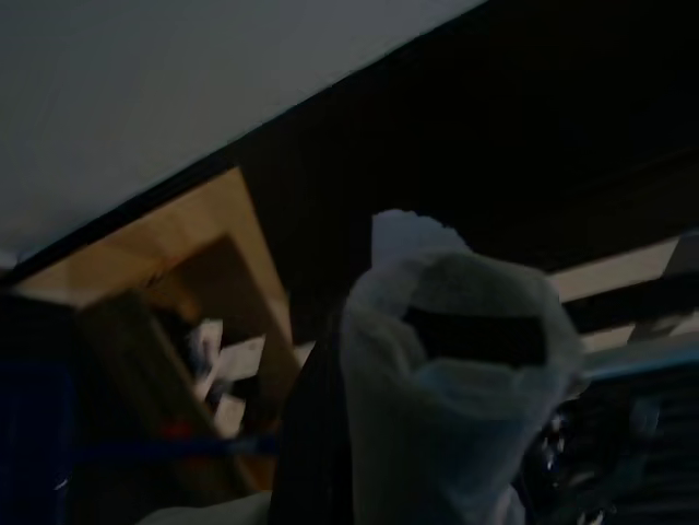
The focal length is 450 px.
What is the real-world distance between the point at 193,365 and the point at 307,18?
0.66 meters

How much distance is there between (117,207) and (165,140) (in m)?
0.13

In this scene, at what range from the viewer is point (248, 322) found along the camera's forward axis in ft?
2.94

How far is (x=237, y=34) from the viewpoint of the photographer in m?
0.33

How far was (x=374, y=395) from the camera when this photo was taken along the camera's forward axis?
0.09 m

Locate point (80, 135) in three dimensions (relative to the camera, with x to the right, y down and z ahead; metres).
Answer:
(-0.242, -0.110, 0.392)

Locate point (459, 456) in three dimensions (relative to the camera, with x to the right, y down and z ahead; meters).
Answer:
(0.021, 0.039, 0.087)

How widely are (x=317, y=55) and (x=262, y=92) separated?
5.8cm

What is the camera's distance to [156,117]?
387 millimetres

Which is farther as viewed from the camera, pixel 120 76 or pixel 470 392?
pixel 120 76

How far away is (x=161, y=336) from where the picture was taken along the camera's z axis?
2.380 ft

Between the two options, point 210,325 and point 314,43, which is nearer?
point 314,43

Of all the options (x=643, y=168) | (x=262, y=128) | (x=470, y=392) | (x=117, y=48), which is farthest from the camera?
(x=643, y=168)

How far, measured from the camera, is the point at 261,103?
1.288 ft

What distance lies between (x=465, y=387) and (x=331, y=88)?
1.147 ft

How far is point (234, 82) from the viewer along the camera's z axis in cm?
36.8

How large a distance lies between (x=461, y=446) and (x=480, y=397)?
10 mm

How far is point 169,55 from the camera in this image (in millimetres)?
333

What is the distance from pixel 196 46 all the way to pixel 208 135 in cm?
9.8

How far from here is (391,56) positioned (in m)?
0.36

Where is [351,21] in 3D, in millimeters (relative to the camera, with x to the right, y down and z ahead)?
(-2, -180, 335)

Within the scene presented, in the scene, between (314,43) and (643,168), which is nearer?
(314,43)

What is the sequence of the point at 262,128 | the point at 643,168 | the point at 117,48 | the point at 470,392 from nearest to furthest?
1. the point at 470,392
2. the point at 117,48
3. the point at 262,128
4. the point at 643,168
